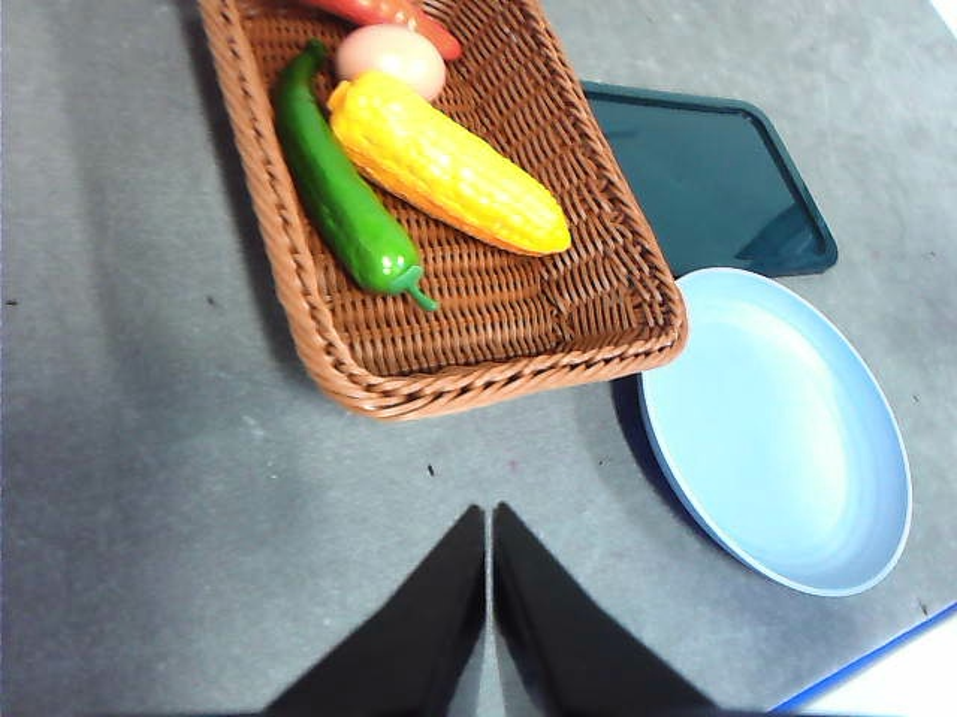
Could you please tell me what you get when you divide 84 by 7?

Dividing 84 by 7 gives 12.

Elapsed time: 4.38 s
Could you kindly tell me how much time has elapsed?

4.38 seconds

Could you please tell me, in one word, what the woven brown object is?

Basket

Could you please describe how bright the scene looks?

Fairly bright

What's the planar correction from the current tool axis to the green pepper at pixel (349, 194)? No need to be exact.

Left: 65 millimetres / up: 33 millimetres

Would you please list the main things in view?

A wicker basket holding a green pepper, a corn cob, an egg and a red item, plus a light blue plate, a dark tray and a dark gripper.

